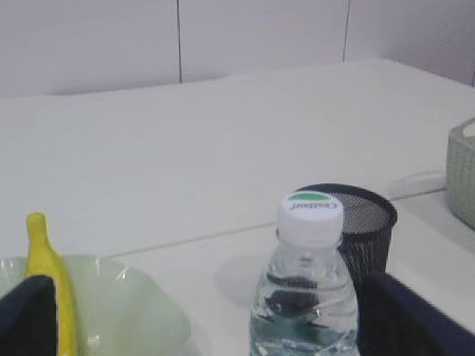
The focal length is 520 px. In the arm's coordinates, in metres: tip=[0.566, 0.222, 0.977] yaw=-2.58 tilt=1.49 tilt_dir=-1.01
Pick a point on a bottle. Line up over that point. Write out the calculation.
Bottle: at (308, 330)
Going straight down, the gripper lands: below the picture
Offset right in the picture ≈ 0.054 m
Offset up in the picture ≈ 0.111 m
Picture right, in the arm's axes = (cos(yaw), sin(yaw)) = (cos(-2.58), sin(-2.58)) = (-0.846, -0.533)
Picture up, in the arm's axes = (-sin(yaw), cos(yaw)) = (0.533, -0.846)
Move = offset right × picture right + offset up × picture up = 0.054 × (-0.846, -0.533) + 0.111 × (0.533, -0.846) = (0.013, -0.123) m
Goal = tip + move = (0.566, 0.222) + (0.013, -0.123) = (0.579, 0.099) m
Distance to move = √(0.013² + (-0.123)²) = 0.124 m
Already lined up (within 0.02 m)? 0.124 ≥ 0.02, so no
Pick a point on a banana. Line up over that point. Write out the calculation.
Banana: at (67, 346)
Going straight down, the gripper lands: below the picture
Offset right in the picture ≈ -0.092 m
Offset up in the picture ≈ 0.182 m
Picture right, in the arm's axes = (cos(yaw), sin(yaw)) = (cos(-2.58), sin(-2.58)) = (-0.846, -0.533)
Picture up, in the arm's axes = (-sin(yaw), cos(yaw)) = (0.533, -0.846)
Move = offset right × picture right + offset up × picture up = -0.092 × (-0.846, -0.533) + 0.182 × (0.533, -0.846) = (0.175, -0.105) m
Goal = tip + move = (0.566, 0.222) + (0.175, -0.105) = (0.741, 0.117) m
Distance to move = √(0.175² + (-0.105)²) = 0.204 m
Already lined up (within 0.02 m)? 0.204 ≥ 0.02, so no
